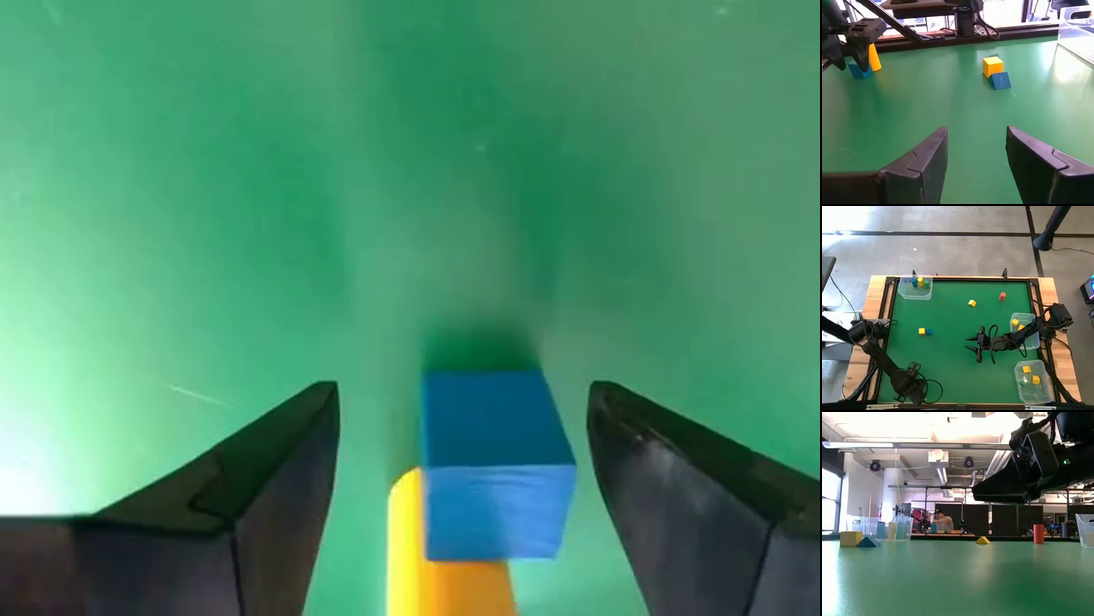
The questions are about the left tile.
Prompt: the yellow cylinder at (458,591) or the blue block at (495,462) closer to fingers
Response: The blue block

